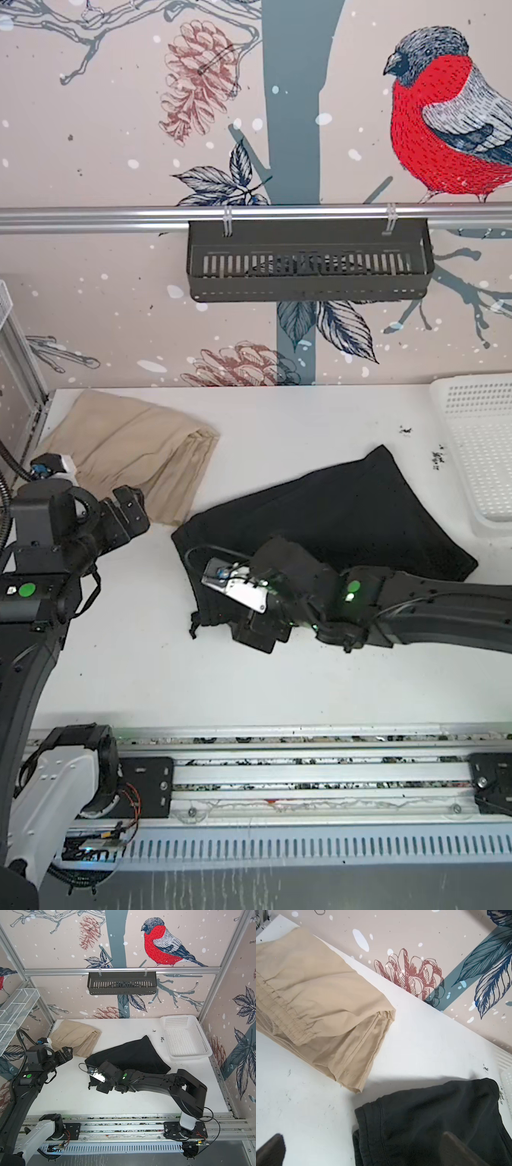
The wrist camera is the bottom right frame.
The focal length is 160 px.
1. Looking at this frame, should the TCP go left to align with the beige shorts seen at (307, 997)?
yes
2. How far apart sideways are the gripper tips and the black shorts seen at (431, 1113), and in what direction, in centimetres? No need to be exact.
right by 14 centimetres
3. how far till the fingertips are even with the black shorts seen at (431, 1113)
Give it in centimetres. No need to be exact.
about 17 centimetres
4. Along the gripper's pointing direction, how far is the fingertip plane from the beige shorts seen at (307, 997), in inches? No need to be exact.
about 10 inches
